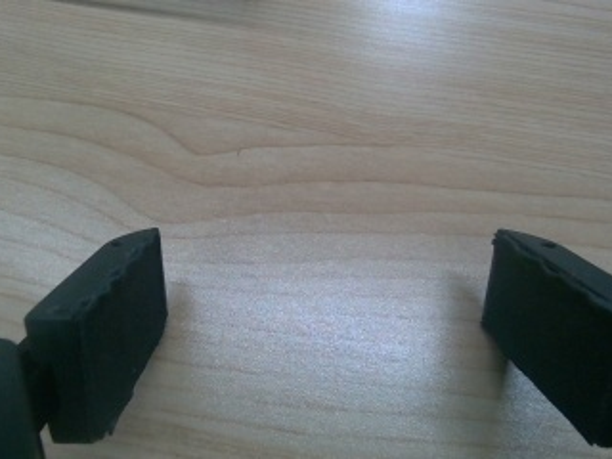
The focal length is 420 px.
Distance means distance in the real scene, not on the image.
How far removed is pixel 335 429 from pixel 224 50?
0.128 meters

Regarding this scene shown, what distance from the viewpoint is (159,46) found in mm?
149

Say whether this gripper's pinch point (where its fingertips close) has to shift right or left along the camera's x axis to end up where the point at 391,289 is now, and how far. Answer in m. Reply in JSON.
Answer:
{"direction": "right", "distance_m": 0.018}

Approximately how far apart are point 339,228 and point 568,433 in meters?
0.072

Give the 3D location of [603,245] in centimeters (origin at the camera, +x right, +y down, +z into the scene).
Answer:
(8.3, 0.5, 11.9)

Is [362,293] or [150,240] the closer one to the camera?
[150,240]

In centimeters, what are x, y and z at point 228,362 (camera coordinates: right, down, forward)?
(-1.9, 3.2, 10.0)

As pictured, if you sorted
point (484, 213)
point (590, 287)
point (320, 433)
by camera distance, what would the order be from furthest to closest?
point (484, 213), point (320, 433), point (590, 287)

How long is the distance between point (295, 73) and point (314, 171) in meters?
0.041

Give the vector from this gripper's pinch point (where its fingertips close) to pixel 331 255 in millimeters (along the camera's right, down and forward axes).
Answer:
(3, 1, 1)

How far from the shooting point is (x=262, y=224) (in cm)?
11.7

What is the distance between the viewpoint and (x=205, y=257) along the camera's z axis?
0.368 ft

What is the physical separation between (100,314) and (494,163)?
0.384ft

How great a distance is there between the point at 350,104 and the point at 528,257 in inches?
3.20

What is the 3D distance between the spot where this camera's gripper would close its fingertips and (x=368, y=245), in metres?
0.013

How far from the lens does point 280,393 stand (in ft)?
0.319

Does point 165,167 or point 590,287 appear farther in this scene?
point 165,167

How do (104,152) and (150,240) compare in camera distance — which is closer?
(150,240)

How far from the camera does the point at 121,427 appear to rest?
9.2 centimetres

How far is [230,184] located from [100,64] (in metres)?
0.071

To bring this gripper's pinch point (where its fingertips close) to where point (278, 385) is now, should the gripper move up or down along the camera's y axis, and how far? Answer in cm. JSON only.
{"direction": "down", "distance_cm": 3.0}

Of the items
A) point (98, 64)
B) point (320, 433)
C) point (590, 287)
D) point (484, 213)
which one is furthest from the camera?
point (98, 64)

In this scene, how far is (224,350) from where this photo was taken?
0.332 feet

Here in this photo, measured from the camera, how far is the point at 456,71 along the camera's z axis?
0.147 meters

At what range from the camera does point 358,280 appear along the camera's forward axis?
11.1 centimetres

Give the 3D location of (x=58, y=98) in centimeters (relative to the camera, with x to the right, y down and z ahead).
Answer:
(-8.4, -4.4, 13.6)

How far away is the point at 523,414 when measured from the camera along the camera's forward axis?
9.7 centimetres
